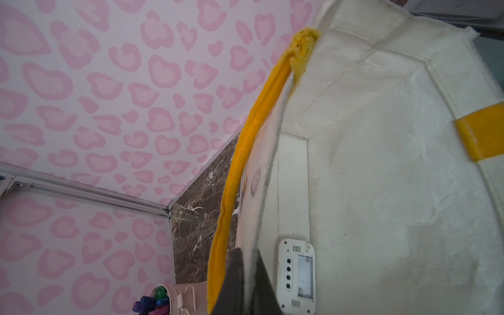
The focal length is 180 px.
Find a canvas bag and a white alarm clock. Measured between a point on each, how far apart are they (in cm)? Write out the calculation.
Canvas bag: at (382, 177), depth ≈ 23.9 cm
White alarm clock: at (297, 275), depth ≈ 25.9 cm
Difference across the image ≈ 17.6 cm
Depth difference = 25.9 - 23.9 = 2.0 cm
Distance = √(difference across the image² + depth difference²) = √(17.6² + 2.0²) = 17.7 cm
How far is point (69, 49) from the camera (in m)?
0.34
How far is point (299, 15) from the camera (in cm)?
44.5
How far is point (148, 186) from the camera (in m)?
0.60
